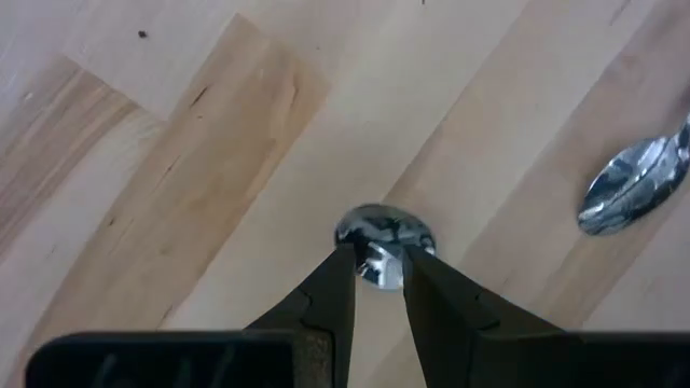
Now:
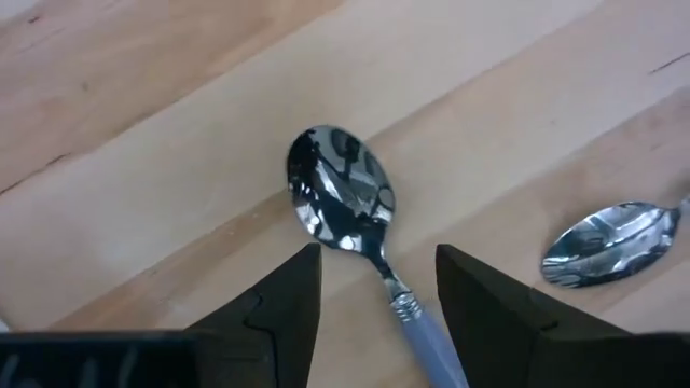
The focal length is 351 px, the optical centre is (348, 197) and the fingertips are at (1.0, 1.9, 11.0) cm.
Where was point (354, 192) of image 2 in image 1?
[402, 246]
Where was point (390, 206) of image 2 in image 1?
[430, 239]
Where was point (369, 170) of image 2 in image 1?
[408, 227]
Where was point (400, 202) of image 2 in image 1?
[436, 227]
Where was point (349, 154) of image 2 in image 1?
[391, 225]
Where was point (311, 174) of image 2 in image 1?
[365, 250]
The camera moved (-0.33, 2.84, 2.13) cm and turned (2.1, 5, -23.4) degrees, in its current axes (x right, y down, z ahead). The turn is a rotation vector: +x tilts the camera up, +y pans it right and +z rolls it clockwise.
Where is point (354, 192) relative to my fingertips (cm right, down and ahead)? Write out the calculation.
Match in image 1: (402, 246)
Lens distortion: small
Corrected for the turn = (402, 246) rotated by (-2.1, -5, 23.4) degrees = (346, 270)
Disparity in y = 270 - 192 = 78 px
Pixels from centre = 270 - 197 = 73 px
Depth = (focal length * move down - pixels from centre * move ahead) / disparity = (351 * 2.84 - 73 * 2.13) / 78 = (996.84 - 155.49) / 78 = 841.35 / 78 = 10.8 cm
Right of the camera = (x - centre x) * depth / focal length = (354 - 348) * 10.8 / 351 = 0.2 cm
Down from the camera = (y - centre y) * depth / focal length = (192 - 197) * 10.8 / 351 = -0.2 cm
Offset = (right, down, depth) - fingertips = (0.2, -0.2, 10.8) - (1.0, 1.9, 11.0) = (-0.8, -2.1, -0.2) cm
Would closing now pinch that exact spot? no
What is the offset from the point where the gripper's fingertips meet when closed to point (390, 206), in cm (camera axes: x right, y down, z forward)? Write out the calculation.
Match in image 1: (430, 239)
Lens distortion: small
Corrected for the turn = (430, 239) rotated by (-2.1, -5, 23.4) degrees = (374, 274)
Disparity in y = 274 - 206 = 68 px
Pixels from centre = 274 - 197 = 77 px
Depth = (focal length * move down - pixels from centre * move ahead) / disparity = (351 * 2.84 - 77 * 2.13) / 68 = (996.84 - 164.01) / 68 = 832.83 / 68 = 12.2 cm
Right of the camera = (x - centre x) * depth / focal length = (390 - 348) * 12.2 / 351 = 1.5 cm
Down from the camera = (y - centre y) * depth / focal length = (206 - 197) * 12.2 / 351 = 0.3 cm
Offset = (right, down, depth) - fingertips = (1.5, 0.3, 12.2) - (1.0, 1.9, 11.0) = (0.5, -1.6, 1.2) cm
Would closing now pinch that exact spot? no
